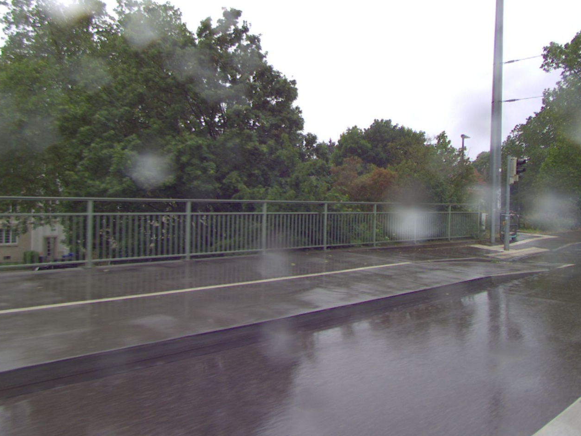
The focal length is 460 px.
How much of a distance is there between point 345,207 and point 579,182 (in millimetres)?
22289

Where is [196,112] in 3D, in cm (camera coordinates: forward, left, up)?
(2026, 422, 458)

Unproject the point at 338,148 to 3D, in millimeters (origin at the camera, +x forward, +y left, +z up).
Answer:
(54803, -5746, 8049)

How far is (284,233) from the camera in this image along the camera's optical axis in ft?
39.7

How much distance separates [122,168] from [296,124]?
8.01 meters

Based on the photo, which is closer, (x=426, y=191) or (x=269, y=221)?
(x=269, y=221)

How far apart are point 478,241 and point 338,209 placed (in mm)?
7236

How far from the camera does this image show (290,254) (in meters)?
11.6

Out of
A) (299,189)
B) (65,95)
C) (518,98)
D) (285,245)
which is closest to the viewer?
(285,245)

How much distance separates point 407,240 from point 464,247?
1.90 metres

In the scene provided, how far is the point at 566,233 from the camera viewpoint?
2199 centimetres

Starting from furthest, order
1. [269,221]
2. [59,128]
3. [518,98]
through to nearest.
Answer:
[518,98]
[59,128]
[269,221]

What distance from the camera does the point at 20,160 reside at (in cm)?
2876

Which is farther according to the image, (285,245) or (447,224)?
(447,224)

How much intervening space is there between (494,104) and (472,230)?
20.4ft

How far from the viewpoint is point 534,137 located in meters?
70.5

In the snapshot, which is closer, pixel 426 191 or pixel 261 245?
pixel 261 245

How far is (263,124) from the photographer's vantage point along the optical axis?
17.8 meters

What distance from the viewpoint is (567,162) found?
30.1 metres

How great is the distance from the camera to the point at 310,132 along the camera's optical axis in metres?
21.5

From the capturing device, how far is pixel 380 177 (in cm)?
1549

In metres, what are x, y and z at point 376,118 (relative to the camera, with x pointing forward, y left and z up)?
(53.82, -10.06, 11.24)

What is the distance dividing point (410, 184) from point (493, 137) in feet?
20.2
